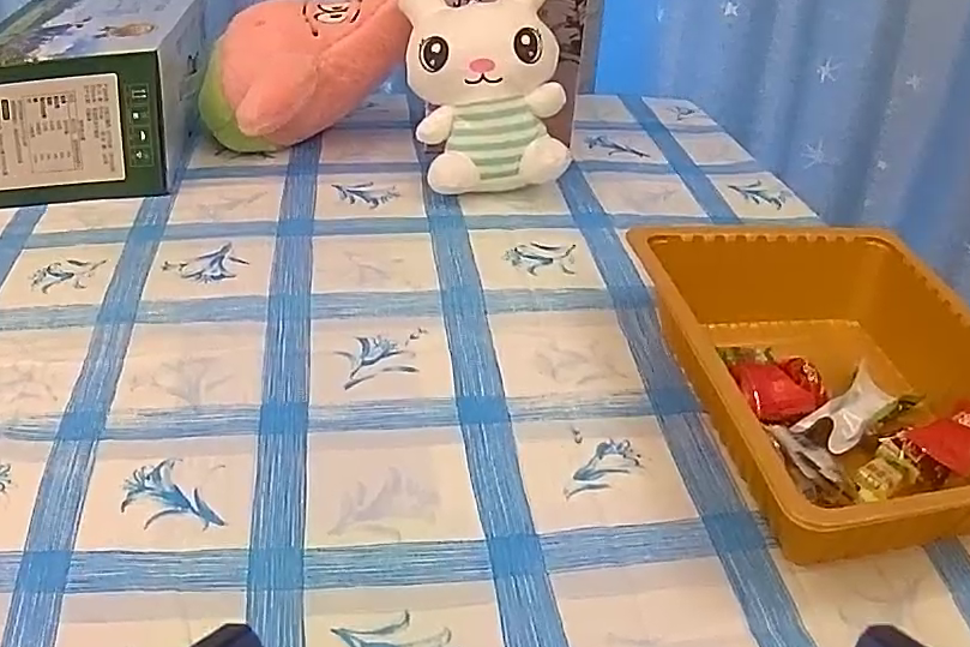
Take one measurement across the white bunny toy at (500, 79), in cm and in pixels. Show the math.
Actual size ≈ 11.3 cm
Edge pixels: (412, 90), (553, 73)
Size in the image = sqrt((553 - 412)^2 + (90 - 73)^2) = 142 px
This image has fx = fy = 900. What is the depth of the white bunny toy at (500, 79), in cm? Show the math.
Distance = focal length * actual size / size in the image = 900 * 11.3 / 142 = 71.6 cm
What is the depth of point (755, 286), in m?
0.60
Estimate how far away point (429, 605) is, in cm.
40.1
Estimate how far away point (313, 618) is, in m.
0.39
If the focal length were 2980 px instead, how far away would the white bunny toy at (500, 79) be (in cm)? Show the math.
Distance = focal length * actual size / size in the image = 2980 * 11.3 / 142 = 237.1 cm
